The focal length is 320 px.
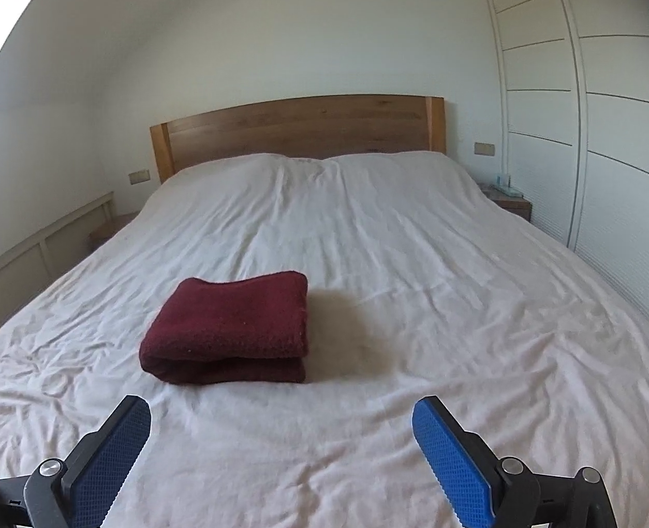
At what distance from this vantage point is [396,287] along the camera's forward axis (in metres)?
0.639

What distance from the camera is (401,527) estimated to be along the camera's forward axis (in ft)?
0.754

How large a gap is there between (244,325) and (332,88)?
1813 millimetres

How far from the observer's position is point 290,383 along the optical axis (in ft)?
1.379

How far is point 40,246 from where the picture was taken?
119.8 centimetres

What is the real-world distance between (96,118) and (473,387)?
8.193 ft

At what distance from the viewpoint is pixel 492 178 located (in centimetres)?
206.4

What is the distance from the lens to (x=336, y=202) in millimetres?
1214

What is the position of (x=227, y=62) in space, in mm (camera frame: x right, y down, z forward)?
(-542, -1274, 1653)

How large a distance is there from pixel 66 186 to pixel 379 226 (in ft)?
5.812

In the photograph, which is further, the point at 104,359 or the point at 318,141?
the point at 318,141

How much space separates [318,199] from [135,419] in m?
1.211

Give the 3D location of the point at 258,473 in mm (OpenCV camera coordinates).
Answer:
(-67, 226, 290)

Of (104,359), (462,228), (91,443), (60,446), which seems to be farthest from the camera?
(462,228)

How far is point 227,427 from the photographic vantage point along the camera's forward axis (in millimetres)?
348

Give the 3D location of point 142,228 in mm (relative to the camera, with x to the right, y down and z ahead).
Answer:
(-726, -163, 1149)

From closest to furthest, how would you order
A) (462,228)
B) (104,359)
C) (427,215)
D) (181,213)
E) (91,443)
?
(91,443) < (104,359) < (462,228) < (427,215) < (181,213)

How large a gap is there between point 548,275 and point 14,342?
1.320 metres

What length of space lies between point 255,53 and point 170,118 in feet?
2.221

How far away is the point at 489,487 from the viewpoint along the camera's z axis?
0.063m

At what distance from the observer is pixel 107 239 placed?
1.616 meters

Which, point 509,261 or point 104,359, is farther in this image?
point 509,261
